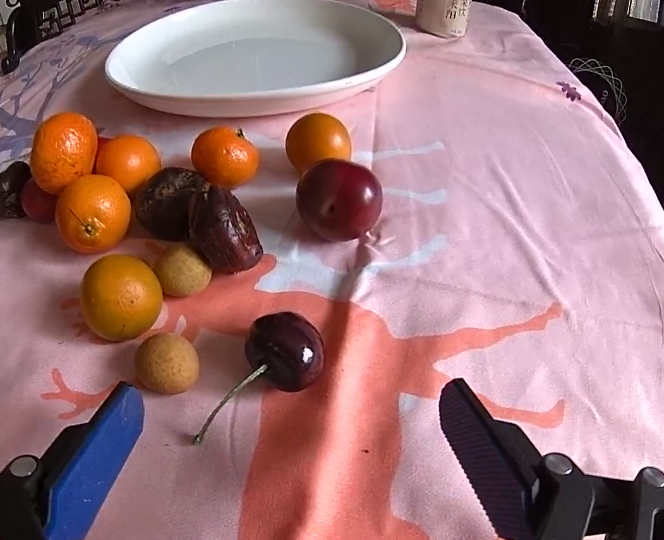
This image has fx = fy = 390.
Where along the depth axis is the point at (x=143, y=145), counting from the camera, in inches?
~7.5 inches
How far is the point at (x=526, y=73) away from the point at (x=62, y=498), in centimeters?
~44.7 centimeters
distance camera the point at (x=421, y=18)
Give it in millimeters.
~392 millimeters
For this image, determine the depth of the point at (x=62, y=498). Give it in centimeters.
~5.3 centimeters
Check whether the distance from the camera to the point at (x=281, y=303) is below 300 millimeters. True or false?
True
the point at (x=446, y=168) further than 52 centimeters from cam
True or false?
False
